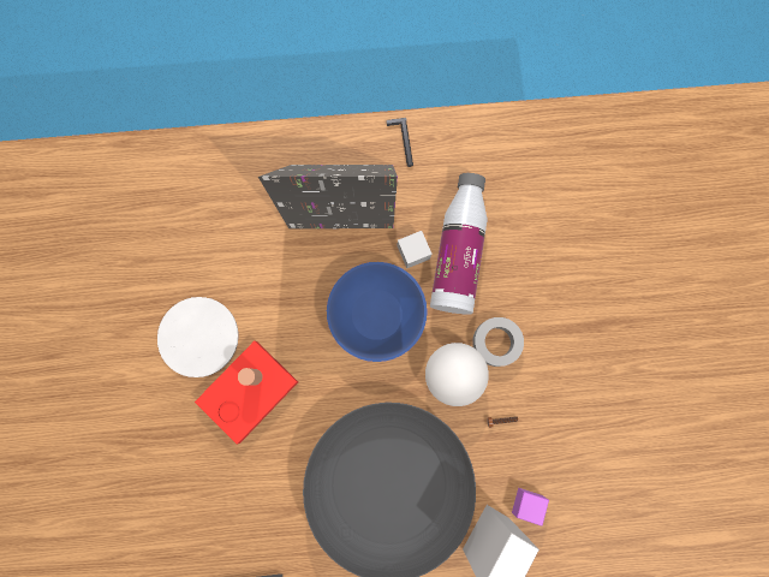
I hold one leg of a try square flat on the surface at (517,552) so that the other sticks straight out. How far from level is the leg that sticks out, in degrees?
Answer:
approximately 90 deg
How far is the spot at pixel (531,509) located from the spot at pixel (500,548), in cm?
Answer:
approximately 10.8 centimetres
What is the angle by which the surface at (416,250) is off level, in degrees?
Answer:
approximately 0 deg
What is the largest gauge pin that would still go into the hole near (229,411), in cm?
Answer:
approximately 2.3 centimetres
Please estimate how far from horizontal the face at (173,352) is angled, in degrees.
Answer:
approximately 0 deg
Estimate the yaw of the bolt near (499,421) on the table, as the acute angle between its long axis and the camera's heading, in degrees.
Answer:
approximately 81 deg
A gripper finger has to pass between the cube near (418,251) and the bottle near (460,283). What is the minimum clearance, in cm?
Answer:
approximately 0.7 centimetres
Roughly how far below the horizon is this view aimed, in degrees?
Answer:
approximately 81 deg
